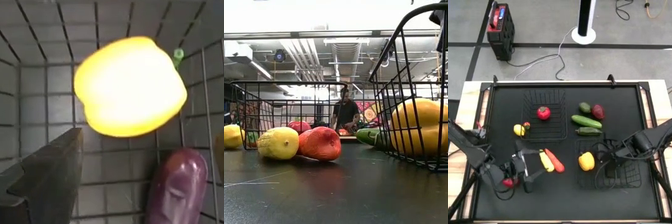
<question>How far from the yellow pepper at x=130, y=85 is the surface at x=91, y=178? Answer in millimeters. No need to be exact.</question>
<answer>That's roughly 108 millimeters.</answer>
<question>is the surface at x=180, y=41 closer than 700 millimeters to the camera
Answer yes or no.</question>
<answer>Yes</answer>
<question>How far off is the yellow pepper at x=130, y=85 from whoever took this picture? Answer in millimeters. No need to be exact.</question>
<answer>Looks like 193 millimeters.</answer>
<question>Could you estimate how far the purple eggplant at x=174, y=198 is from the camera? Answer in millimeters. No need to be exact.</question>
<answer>Roughly 221 millimeters.</answer>
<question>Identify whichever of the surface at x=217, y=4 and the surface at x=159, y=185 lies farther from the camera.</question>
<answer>The surface at x=217, y=4 is more distant.</answer>
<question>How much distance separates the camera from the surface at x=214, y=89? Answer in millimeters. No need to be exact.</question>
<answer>It's about 269 millimeters away.</answer>
